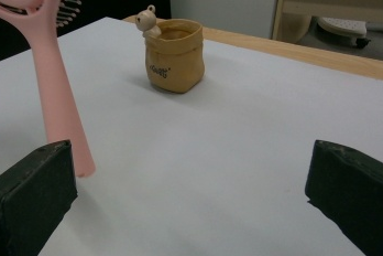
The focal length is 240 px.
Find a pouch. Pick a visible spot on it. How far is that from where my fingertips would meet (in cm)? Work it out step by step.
Where the fingertips would meet: pixel (186, 146), depth ≈ 11.2 cm
Pouch: pixel (176, 54), depth ≈ 29.6 cm
Forward = object depth − fingertip depth = 29.6 − 11.2 = 18.4 cm
Right of the fingertips ≈ 0.2 cm
Down from the fingertips ≈ -10.2 cm
Distance = √(forward² + right² + down²) = √(18.4² + 0.2² + (-10.2)²) = 21.0 cm
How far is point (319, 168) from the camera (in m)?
0.083
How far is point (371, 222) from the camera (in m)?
0.066
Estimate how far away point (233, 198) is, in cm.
20.6
